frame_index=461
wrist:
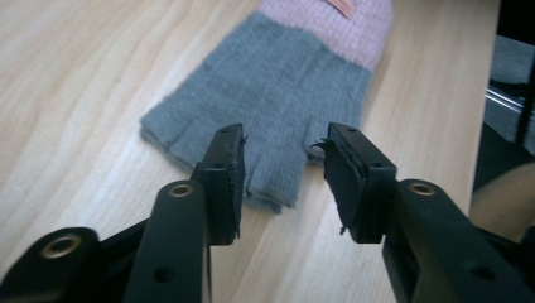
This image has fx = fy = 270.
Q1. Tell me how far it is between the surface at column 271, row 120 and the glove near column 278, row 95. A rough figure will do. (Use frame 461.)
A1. 2 cm.

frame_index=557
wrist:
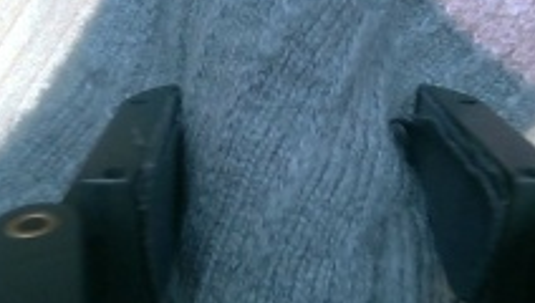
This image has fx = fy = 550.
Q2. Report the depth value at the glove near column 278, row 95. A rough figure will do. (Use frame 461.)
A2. 18 cm.

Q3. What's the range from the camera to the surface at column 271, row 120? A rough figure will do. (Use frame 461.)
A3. 17 cm.

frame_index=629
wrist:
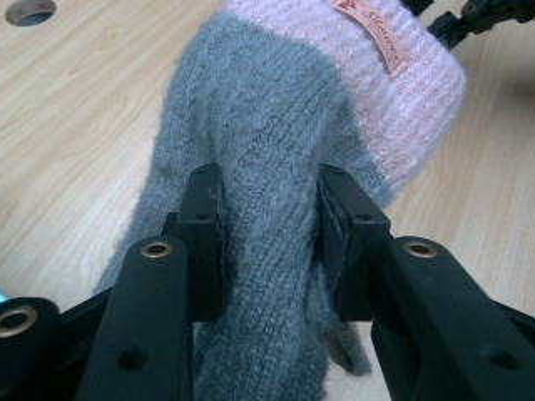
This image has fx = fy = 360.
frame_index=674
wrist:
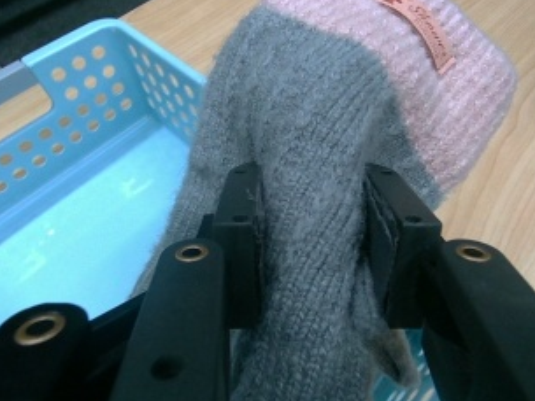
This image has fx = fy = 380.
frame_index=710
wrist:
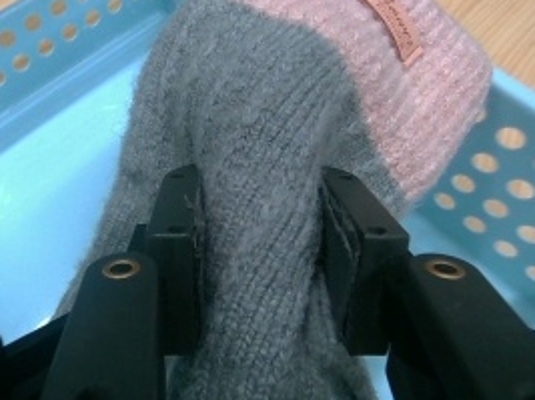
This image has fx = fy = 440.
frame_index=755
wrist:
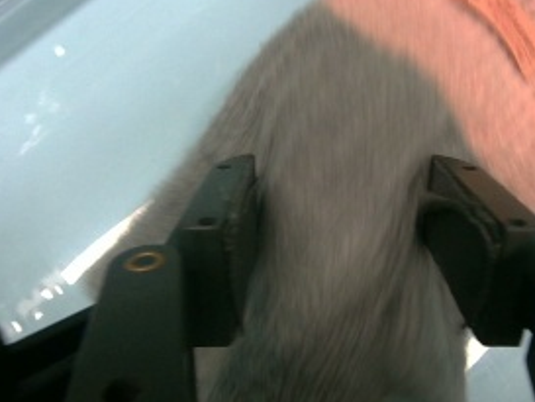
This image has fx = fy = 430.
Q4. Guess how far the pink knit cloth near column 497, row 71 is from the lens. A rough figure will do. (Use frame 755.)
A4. 14 cm.

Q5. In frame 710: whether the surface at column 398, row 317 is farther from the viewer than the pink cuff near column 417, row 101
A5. Nope.

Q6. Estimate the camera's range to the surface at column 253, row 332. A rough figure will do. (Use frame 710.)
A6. 8 cm.

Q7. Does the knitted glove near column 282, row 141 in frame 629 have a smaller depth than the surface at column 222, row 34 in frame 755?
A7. Yep.

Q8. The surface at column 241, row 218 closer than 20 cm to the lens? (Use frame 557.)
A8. Yep.

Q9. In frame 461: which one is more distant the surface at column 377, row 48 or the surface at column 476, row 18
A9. The surface at column 476, row 18.

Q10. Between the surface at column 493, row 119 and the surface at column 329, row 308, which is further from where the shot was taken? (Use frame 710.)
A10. The surface at column 493, row 119.

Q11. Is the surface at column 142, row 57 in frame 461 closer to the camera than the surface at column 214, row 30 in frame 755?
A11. Nope.

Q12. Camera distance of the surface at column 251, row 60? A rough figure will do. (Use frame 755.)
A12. 15 cm.

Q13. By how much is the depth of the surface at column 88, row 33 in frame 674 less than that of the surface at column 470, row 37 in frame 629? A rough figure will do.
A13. 12 cm.

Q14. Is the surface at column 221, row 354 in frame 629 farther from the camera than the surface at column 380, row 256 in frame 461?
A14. Nope.

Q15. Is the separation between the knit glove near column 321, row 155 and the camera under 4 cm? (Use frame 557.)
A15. Nope.

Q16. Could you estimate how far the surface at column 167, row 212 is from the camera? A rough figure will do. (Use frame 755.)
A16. 13 cm.

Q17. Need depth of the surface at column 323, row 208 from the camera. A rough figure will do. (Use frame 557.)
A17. 9 cm.

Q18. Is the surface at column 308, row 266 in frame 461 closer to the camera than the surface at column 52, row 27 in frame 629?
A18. Yep.

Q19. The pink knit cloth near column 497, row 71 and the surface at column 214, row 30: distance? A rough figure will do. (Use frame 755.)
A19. 10 cm.

